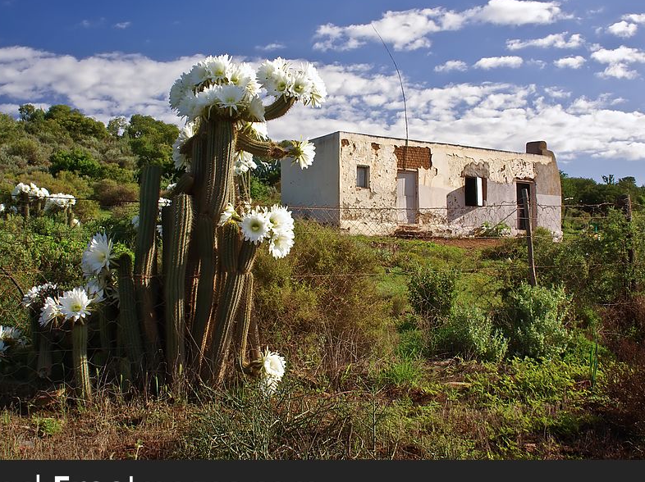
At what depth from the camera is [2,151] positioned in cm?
3459

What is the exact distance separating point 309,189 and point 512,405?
15713 mm

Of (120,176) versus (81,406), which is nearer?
(81,406)

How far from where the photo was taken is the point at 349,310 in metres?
6.54

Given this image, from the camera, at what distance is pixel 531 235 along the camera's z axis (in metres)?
8.01

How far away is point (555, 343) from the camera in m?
6.92

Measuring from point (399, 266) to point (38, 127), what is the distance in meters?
42.2

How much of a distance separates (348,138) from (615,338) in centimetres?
1344

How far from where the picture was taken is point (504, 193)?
23.9 metres

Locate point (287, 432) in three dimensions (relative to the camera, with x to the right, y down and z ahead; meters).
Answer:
(-0.22, 1.22, 3.80)

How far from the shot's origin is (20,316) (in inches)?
219

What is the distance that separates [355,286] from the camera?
679cm

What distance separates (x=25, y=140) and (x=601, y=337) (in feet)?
123

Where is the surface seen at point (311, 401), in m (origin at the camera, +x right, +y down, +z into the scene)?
(-0.08, 1.14, 4.25)

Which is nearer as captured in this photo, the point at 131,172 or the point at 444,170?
the point at 444,170

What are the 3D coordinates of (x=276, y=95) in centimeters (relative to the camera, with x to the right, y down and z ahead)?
(-39, -121, 499)

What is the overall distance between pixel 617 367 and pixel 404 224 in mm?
15411

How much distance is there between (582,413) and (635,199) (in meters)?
35.0

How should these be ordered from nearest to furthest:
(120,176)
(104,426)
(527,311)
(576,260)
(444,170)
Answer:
(104,426)
(527,311)
(576,260)
(444,170)
(120,176)

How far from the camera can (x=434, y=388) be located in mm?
5536

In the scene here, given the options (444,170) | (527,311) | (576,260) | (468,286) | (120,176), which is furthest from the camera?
(120,176)

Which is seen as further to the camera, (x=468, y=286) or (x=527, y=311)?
(x=468, y=286)

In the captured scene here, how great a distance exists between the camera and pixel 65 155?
3258 centimetres
